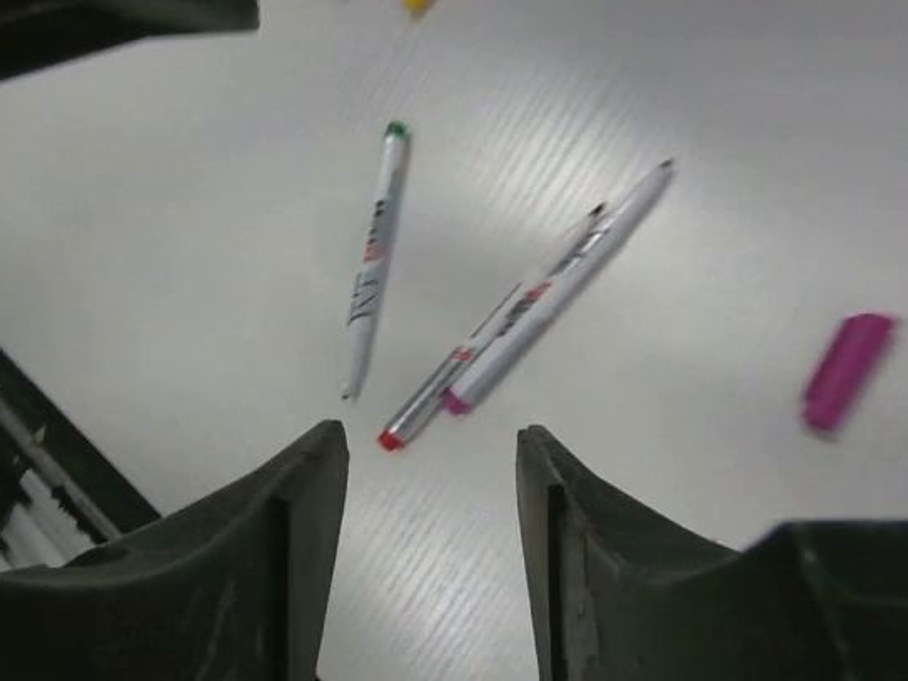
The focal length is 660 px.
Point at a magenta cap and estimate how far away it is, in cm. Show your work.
Position in the image: (865, 334)
Opposite edges: (811, 426), (876, 313)
Size in the image = √((876 − 811)² + (426 − 313)²) = 130 px
True size ≈ 4.3 cm
Depth = focal length × true size / size in the image = 660 × 4.3 / 130 = 21.8 cm
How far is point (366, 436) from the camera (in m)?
0.29
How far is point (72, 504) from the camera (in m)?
0.36
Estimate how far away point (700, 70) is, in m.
0.26
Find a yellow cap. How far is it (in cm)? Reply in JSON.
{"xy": [416, 0], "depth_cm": 31.3}
